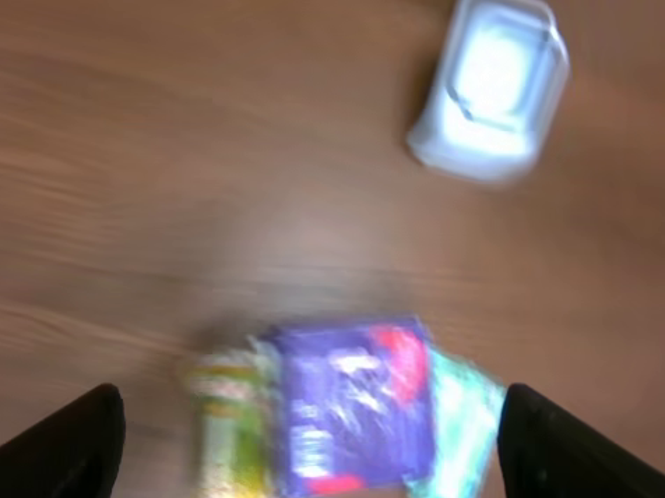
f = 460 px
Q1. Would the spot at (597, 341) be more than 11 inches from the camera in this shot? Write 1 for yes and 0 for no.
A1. 1

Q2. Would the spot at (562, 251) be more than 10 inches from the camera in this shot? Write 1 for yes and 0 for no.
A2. 1

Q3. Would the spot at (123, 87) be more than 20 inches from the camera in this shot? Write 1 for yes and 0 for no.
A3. 0

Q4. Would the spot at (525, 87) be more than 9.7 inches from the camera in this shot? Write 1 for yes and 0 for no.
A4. 1

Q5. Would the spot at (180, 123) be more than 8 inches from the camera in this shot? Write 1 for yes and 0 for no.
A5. 1

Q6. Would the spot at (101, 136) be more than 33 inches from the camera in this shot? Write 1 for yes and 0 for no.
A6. 0

